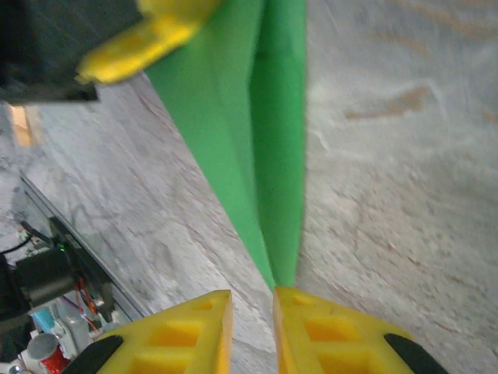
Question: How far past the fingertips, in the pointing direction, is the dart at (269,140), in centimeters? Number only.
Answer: 4.3

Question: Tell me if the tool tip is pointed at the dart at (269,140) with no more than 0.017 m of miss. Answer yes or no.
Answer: No

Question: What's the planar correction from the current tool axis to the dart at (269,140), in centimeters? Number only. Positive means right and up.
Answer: (0.7, 3.9)

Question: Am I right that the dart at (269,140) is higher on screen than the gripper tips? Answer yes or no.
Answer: Yes

